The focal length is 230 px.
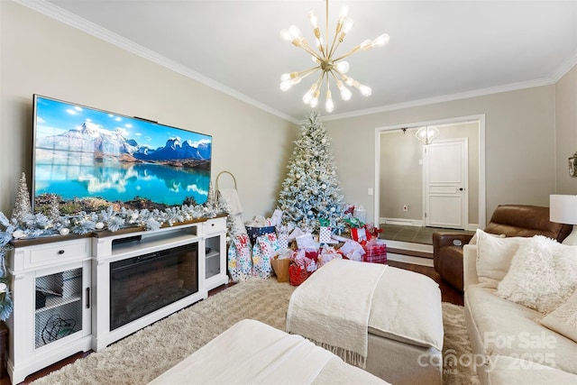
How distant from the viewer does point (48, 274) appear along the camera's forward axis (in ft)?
5.27

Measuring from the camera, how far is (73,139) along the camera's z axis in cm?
186

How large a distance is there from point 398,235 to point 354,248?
2018 millimetres

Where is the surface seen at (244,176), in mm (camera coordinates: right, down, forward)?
(-715, -265, 3803)

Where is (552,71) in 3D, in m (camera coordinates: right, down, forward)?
(3.28, -1.50, 2.90)

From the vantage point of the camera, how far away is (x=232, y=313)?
89.9 inches

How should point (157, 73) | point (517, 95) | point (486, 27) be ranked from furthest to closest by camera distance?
point (517, 95)
point (157, 73)
point (486, 27)

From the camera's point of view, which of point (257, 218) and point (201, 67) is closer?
point (201, 67)

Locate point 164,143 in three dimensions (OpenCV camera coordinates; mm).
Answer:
(-1344, -528, 2523)

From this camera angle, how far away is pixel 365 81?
10.5 ft

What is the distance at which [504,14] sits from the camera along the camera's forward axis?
6.39 ft

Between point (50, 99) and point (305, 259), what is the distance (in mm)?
2854

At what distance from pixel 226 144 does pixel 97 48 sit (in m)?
1.69

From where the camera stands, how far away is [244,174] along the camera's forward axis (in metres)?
3.80

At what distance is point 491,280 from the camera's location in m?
1.77

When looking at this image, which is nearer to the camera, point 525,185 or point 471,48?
point 471,48

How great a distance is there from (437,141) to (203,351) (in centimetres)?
650

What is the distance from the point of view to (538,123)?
10.5 ft

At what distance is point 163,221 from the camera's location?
7.31 ft

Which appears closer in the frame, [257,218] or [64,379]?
[64,379]

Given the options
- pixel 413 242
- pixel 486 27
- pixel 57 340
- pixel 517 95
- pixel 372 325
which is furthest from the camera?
pixel 413 242

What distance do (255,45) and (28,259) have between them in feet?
8.27

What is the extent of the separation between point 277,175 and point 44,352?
142 inches
